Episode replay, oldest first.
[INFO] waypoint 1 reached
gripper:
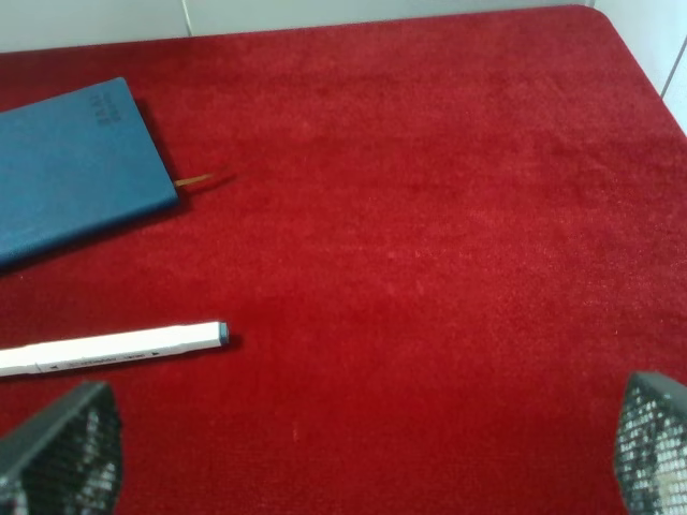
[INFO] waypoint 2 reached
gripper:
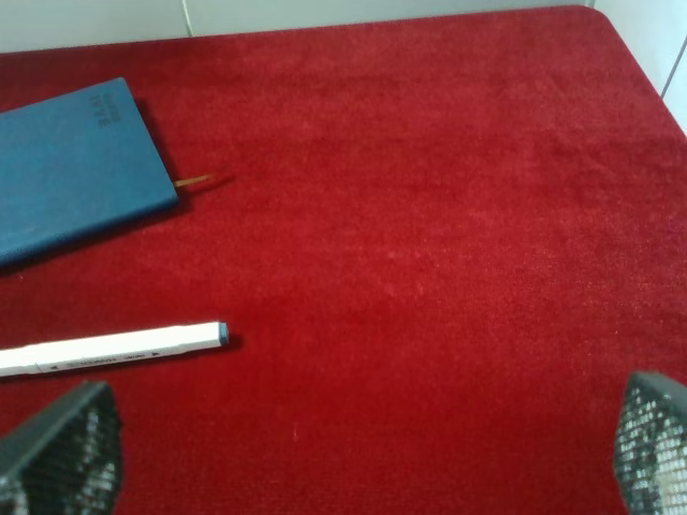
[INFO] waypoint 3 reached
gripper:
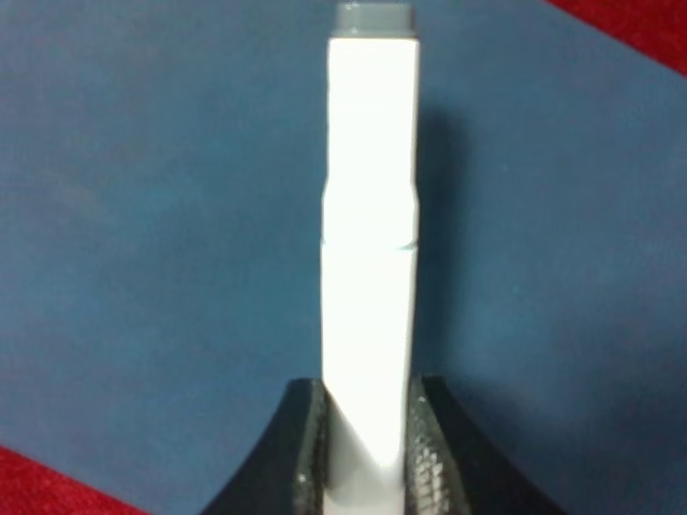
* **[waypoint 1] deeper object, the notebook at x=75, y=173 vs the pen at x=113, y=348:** The notebook
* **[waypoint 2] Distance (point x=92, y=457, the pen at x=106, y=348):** 31 centimeters
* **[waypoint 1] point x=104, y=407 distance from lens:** 11 centimeters
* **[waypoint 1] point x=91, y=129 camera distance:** 53 centimeters
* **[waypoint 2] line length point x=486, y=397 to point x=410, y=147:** 23 centimeters
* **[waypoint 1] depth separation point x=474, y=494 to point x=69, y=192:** 13 centimeters
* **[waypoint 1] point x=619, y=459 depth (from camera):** 12 centimeters
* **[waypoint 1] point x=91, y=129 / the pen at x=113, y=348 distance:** 22 centimeters
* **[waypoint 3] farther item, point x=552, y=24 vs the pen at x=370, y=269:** Point x=552, y=24
